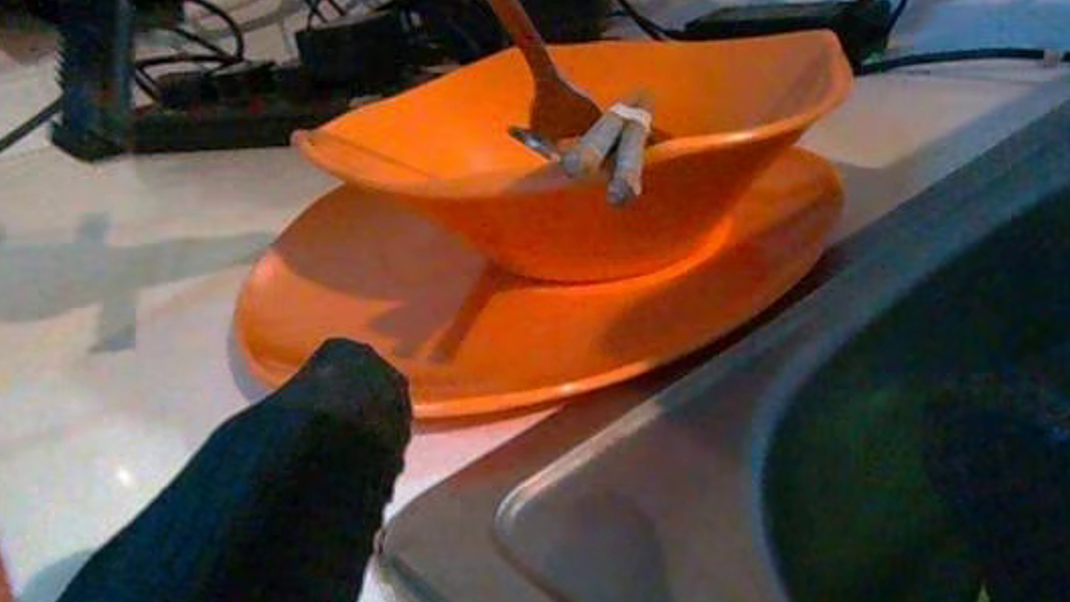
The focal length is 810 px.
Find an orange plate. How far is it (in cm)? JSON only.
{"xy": [485, 339], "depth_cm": 26.8}
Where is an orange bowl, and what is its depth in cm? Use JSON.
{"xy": [434, 146], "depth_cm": 34.2}
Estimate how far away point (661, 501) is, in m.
0.20
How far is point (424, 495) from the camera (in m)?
0.20
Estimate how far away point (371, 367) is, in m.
0.10
